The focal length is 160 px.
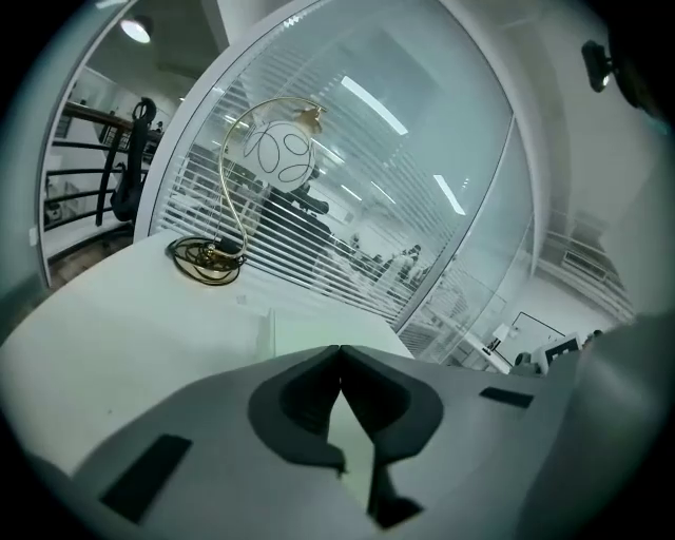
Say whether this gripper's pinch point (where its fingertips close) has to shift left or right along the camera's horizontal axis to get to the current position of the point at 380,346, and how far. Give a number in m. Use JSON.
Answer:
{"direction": "right", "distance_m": 0.110}

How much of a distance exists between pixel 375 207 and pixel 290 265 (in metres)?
0.316

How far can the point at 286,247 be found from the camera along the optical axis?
0.430 m

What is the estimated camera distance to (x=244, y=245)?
0.294m

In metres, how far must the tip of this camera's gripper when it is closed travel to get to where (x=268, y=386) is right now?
0.069

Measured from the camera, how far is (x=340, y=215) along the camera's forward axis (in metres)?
0.449

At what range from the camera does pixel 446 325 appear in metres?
0.948

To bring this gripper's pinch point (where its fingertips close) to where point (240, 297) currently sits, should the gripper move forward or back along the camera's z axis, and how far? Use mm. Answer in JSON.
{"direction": "forward", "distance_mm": 167}

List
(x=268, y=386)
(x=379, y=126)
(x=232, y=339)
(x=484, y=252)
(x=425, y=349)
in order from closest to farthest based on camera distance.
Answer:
(x=268, y=386), (x=232, y=339), (x=379, y=126), (x=484, y=252), (x=425, y=349)

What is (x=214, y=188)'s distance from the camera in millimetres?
310

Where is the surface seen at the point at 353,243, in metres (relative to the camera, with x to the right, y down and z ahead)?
(0.051, -0.085, 0.498)

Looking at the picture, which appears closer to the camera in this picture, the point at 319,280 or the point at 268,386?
the point at 268,386

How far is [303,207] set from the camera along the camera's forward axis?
1.334ft

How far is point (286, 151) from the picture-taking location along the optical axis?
0.668 ft

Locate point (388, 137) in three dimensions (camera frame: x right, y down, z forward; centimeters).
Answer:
(15.3, -39.9, 38.6)

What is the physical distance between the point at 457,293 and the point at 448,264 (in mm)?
288

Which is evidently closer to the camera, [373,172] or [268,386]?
[268,386]

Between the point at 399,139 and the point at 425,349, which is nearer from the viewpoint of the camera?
the point at 399,139

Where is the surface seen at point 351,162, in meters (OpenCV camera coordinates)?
(0.039, -0.299, 0.394)

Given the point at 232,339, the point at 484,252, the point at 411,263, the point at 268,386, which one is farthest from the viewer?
the point at 484,252

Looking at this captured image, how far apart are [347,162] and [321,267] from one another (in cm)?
31.5

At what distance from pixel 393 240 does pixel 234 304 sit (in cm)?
51.1

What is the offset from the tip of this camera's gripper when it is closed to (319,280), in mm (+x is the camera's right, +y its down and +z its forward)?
(-68, -21, 393)

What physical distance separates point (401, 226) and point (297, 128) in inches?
17.39

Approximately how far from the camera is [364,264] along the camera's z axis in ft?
1.779

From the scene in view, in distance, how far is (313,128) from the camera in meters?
0.237

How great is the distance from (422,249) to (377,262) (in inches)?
8.69
